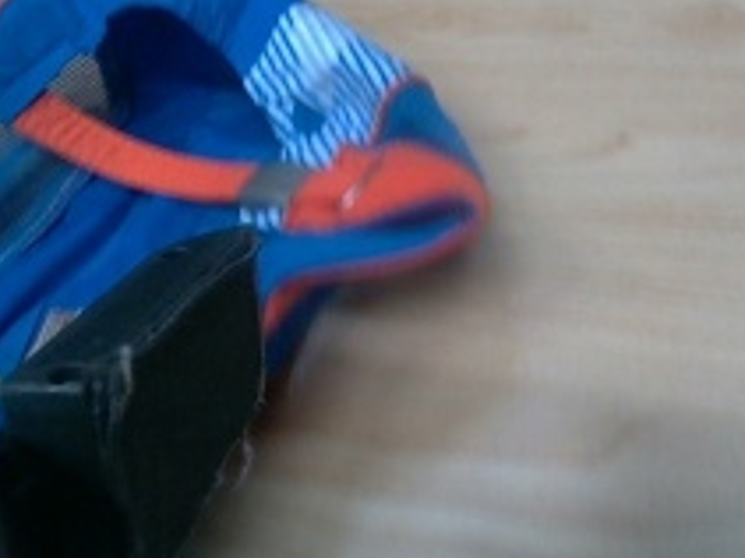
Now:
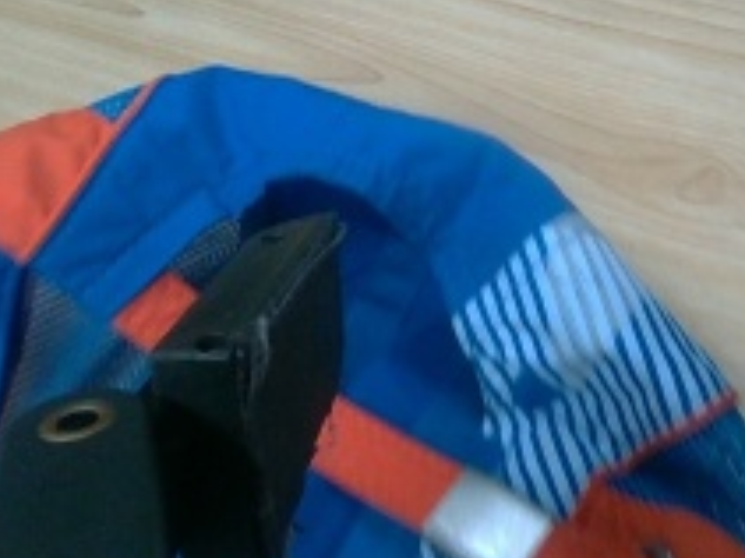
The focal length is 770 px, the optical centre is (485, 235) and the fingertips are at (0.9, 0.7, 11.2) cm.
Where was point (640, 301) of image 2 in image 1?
[354, 36]
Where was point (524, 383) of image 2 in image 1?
[297, 113]
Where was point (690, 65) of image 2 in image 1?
out of view
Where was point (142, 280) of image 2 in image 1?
[30, 97]
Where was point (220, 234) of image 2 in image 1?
[79, 64]
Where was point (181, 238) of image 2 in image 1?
[53, 70]
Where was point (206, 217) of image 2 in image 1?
[69, 55]
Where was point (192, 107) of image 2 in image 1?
out of view
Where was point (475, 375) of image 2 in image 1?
[267, 113]
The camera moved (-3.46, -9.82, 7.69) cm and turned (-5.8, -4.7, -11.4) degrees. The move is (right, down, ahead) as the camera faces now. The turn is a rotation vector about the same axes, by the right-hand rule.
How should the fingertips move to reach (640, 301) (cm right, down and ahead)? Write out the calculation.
Match in image 1: (354, 36)
Lens distortion: small
Corrected for the turn = (354, 36) rotated by (5.8, 4.7, 11.4) degrees = (465, -64)
Parallax in y = -64 − 301 = -365 px
Pixels from centre = -64 − 235 = -299 px
Depth = (focal length × move down − pixels from centre × move ahead) ÷ parallax = (770 × (-9.82) − (-299) × 7.69) ÷ (-365) = (-7561.4 − (-2299.31)) ÷ (-365) = -5262.09 ÷ (-365) = 14.4 cm
Right of the camera = (x − centre x) × depth ÷ focal length = (640 − 485) × 14.4 ÷ 770 = 2.9 cm
Down from the camera = (y − centre y) × depth ÷ focal length = (301 − 235) × 14.4 ÷ 770 = 1.2 cm
From the fingertips = (right, down, depth) − fingertips = (2.9, 1.2, 14.4) − (0.9, 0.7, 11.2) = (2.0, 0.5, 3.2) cm
Between the fingers? no
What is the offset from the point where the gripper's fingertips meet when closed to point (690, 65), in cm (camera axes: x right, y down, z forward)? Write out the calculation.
Match in image 1: out of view, so can't triangulate
Depth ≈ 24.1 cm
Right of the camera = (x − centre x) × depth ÷ focal length = (690 − 485) × 24.1 ÷ 770 = 6.4 cm
Down from the camera = (y − centre y) × depth ÷ focal length = (65 − 235) × 24.1 ÷ 770 = -5.3 cm
From the fingertips = (right, down, depth) − fingertips = (6.4, -5.3, 24.1) − (0.9, 0.7, 11.2) = (5.5, -6.0, 12.9) cm
Between the fingers? no
